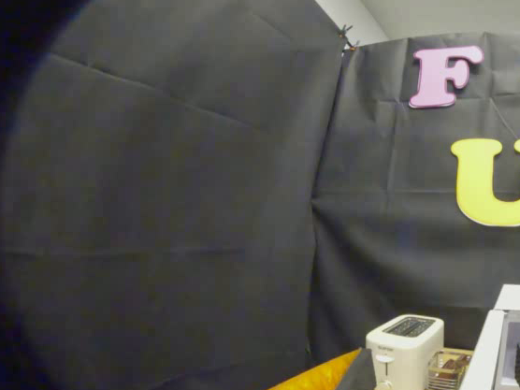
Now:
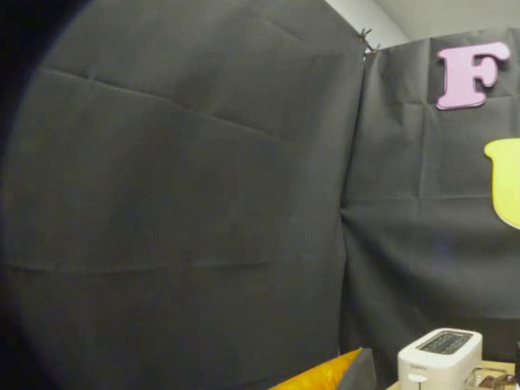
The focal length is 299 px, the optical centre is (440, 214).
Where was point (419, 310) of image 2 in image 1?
[384, 298]
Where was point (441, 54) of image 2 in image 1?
[417, 55]
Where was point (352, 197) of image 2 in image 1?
[323, 189]
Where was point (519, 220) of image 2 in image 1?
[480, 215]
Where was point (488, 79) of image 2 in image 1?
[460, 80]
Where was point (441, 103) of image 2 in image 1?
[413, 102]
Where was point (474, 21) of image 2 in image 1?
[453, 23]
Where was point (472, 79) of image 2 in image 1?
[445, 81]
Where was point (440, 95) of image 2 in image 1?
[412, 94]
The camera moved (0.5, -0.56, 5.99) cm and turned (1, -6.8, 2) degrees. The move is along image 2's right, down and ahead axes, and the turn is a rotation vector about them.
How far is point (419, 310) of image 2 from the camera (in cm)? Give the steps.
Same point in image 1: (384, 298)
Lens distortion: too large to triangulate
Estimated depth ≈ 92.9 cm
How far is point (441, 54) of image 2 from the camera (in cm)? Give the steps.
Same point in image 1: (417, 55)
Lens distortion: too large to triangulate
Estimated depth ≈ 112.3 cm
